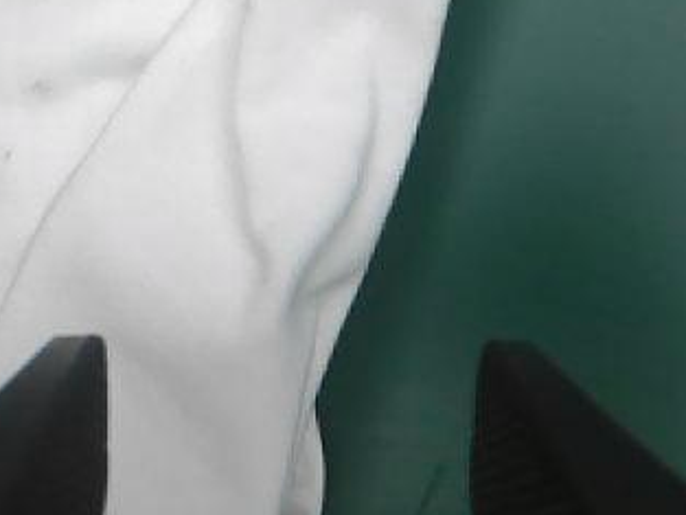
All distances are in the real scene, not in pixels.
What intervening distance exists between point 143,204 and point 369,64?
50 millimetres

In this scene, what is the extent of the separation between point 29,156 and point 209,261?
1.92 inches

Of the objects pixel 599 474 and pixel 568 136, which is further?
pixel 568 136

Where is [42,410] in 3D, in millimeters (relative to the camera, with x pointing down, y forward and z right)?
(14, 99, -27)

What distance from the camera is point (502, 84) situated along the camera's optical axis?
234mm

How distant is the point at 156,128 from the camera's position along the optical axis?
0.202m

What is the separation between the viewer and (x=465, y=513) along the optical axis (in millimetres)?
244

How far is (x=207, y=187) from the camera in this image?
199 millimetres

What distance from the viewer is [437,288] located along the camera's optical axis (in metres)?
0.240

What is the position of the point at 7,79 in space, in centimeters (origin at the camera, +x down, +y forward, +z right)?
(-3.6, 21.8, -6.9)

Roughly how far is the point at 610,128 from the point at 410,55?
55 millimetres

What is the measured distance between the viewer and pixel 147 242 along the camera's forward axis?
0.202 m

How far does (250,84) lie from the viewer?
19.7 centimetres

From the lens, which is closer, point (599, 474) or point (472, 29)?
point (599, 474)

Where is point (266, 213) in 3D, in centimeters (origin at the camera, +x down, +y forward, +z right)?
(-0.8, 19.4, -1.4)

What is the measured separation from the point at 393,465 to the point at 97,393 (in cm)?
13.9

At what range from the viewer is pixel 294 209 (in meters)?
0.194

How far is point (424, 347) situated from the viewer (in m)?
0.242

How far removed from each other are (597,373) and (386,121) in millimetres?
76
